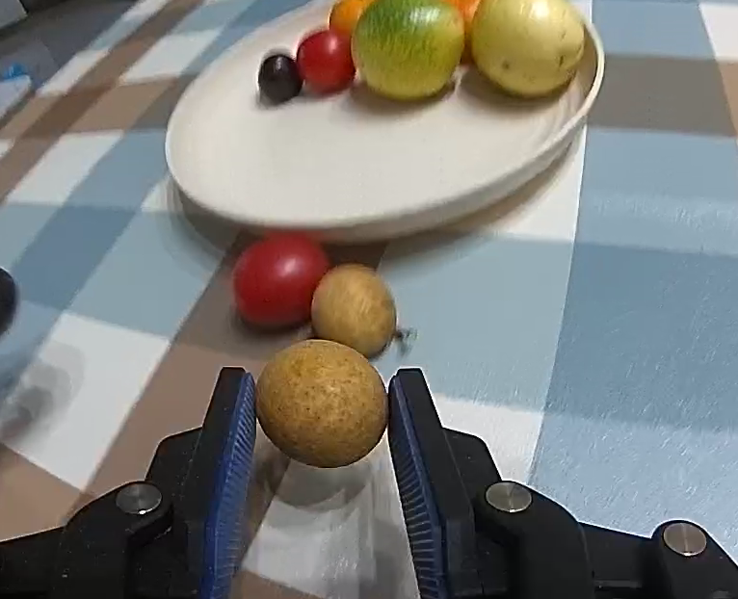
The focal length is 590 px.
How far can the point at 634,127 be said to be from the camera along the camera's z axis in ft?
0.64

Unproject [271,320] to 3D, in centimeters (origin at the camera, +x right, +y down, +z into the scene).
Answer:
(-2.8, 0.6, 17.1)

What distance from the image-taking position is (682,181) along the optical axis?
0.17 m

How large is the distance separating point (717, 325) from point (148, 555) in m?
0.14

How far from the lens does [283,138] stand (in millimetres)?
245

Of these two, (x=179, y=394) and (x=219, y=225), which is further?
(x=219, y=225)

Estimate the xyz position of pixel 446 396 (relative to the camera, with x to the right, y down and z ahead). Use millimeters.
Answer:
(20, 25, 150)

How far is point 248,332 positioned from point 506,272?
0.08 meters

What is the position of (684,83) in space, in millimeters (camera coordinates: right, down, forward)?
(131, -84, 205)

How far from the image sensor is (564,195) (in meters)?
0.18

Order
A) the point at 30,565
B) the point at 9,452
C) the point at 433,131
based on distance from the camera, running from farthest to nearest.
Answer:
the point at 433,131
the point at 9,452
the point at 30,565

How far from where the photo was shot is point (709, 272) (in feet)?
0.49

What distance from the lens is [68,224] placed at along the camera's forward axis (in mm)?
260

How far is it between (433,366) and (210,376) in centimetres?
7.1

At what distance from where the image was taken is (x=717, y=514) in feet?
0.36

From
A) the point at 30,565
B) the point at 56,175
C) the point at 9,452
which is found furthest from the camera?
the point at 56,175

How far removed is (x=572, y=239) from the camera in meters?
0.17

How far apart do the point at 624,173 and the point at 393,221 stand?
8.3 centimetres

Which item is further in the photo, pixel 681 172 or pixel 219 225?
pixel 219 225

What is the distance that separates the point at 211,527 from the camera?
7.3 cm

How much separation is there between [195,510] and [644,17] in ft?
0.93

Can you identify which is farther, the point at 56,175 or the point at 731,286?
the point at 56,175

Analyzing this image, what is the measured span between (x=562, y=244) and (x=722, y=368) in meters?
0.06
